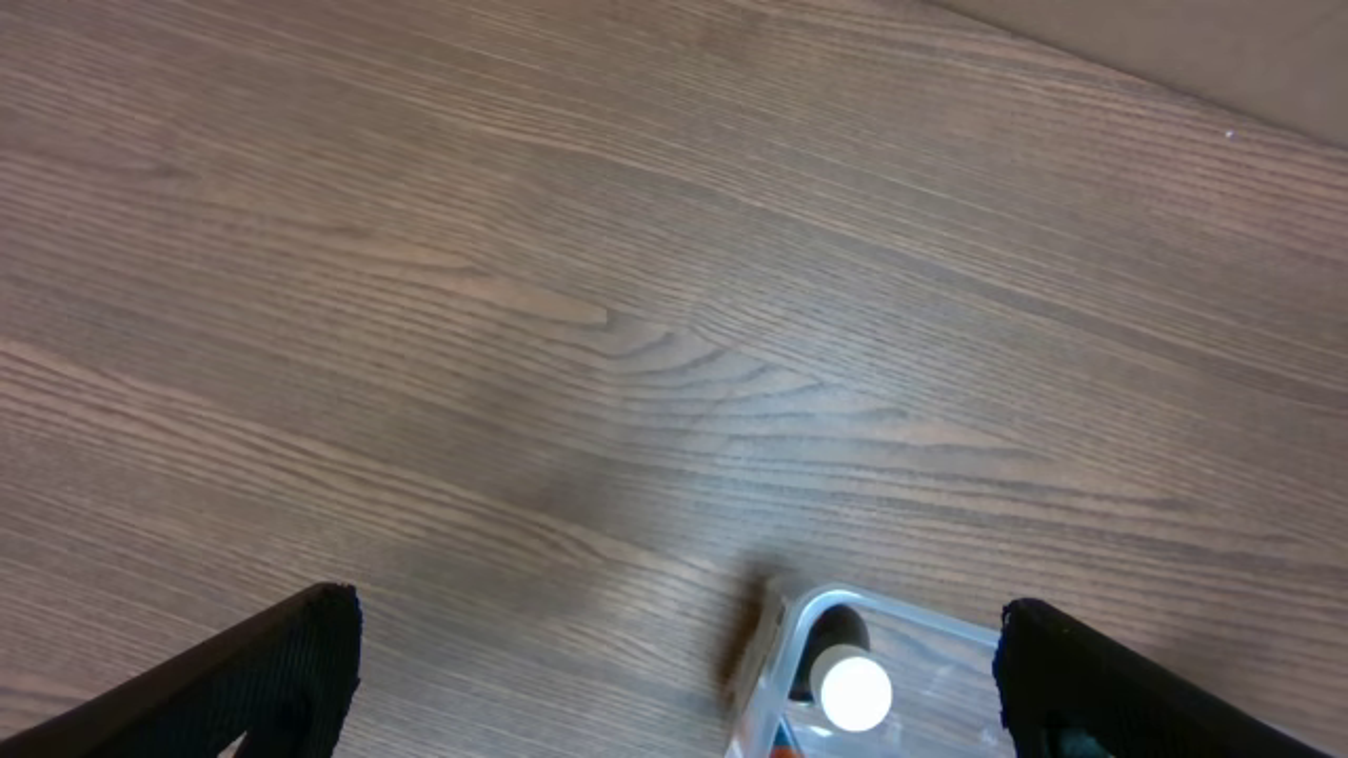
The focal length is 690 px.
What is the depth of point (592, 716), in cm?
38.0
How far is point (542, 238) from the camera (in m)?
0.402
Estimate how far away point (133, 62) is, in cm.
39.4
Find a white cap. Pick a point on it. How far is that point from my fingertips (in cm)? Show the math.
Where the fingertips would meet: at (671, 623), depth ≈ 9.5 cm
White cap: at (849, 681), depth ≈ 27.9 cm
Ahead = object depth - fingertip depth = 27.9 - 9.5 = 18.4 cm
Right of the fingertips ≈ 7.1 cm
Down from the fingertips ≈ 8.9 cm
Straight-line distance = √(ahead² + right² + down²) = √(18.4² + 7.1² + 8.9²) = 21.6 cm
